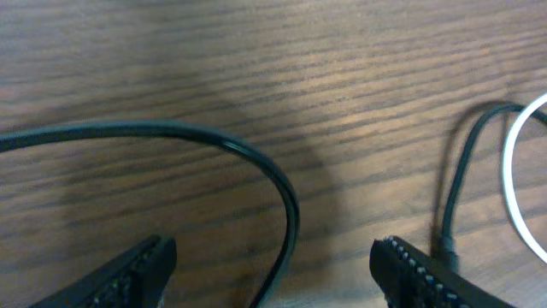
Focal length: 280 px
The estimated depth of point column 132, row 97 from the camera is 11.1 cm.
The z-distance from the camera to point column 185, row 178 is 11.0 cm.
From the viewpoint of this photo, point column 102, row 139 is 10.6 cm away.
